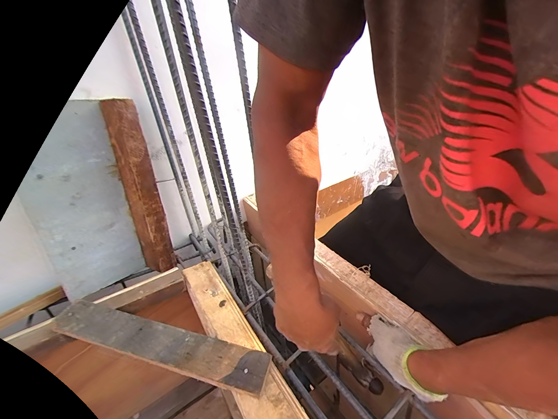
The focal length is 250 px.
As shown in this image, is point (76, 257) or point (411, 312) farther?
point (76, 257)

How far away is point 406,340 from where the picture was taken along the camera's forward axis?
37.0cm

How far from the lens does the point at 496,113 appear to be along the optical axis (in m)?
0.167

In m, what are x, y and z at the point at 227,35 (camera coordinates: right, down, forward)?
(-0.137, -0.465, 0.665)

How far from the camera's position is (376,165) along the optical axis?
3.969 ft

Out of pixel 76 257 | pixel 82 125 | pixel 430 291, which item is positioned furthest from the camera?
pixel 76 257

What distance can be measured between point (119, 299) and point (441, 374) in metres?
0.537

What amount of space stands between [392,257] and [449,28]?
14.48 inches

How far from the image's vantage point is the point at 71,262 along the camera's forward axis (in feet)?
1.619

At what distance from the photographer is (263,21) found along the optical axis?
0.217 meters

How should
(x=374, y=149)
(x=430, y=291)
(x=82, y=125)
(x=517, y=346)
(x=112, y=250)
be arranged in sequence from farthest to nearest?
(x=374, y=149) > (x=112, y=250) > (x=82, y=125) > (x=430, y=291) > (x=517, y=346)

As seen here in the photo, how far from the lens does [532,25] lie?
0.114 m

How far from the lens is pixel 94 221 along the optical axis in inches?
20.25

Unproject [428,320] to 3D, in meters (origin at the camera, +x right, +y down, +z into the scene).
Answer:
(0.243, 0.180, 0.405)

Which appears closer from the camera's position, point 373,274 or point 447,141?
point 447,141

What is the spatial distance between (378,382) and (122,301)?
0.494 metres

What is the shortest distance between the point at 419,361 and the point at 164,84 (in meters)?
0.627

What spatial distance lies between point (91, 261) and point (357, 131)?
1027 millimetres

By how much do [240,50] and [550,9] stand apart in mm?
315

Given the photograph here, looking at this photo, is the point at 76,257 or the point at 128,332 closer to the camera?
the point at 128,332

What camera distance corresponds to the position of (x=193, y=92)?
520 millimetres

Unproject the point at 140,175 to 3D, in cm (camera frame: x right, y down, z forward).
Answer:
(-28.8, -7.2, 51.8)

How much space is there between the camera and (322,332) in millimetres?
301
